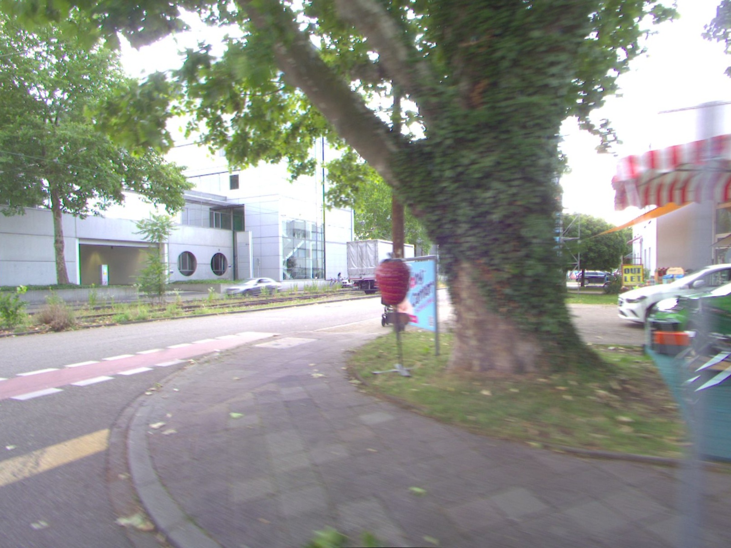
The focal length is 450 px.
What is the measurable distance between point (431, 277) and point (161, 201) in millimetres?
26825

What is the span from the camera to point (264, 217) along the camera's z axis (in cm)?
4842

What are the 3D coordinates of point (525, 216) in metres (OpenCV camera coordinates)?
(1.58, -0.55, 4.35)

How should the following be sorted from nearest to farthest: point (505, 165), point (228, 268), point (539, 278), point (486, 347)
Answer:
1. point (505, 165)
2. point (539, 278)
3. point (486, 347)
4. point (228, 268)

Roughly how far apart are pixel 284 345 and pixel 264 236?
40.4 metres

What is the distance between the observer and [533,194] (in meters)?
4.32

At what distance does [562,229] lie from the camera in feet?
15.2

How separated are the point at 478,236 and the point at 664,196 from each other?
3.85m

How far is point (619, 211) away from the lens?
683 cm

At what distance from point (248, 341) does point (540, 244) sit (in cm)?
770

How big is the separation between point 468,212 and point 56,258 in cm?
3929

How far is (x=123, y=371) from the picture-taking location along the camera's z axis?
24.0 feet

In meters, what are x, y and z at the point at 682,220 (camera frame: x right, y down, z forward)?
(15.23, -2.46, 20.83)

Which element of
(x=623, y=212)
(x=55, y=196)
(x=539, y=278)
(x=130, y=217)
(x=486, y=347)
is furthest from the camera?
(x=130, y=217)

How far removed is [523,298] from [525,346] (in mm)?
543

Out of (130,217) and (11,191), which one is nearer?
(11,191)

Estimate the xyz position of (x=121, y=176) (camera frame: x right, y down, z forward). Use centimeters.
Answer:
(-1355, -523, 2587)

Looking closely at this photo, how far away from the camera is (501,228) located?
4.50 m

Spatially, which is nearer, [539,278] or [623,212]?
[539,278]

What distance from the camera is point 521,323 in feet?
15.6

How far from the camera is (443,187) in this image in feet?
15.6

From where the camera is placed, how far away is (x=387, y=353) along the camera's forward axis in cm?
757

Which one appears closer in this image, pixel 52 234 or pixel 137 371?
pixel 137 371
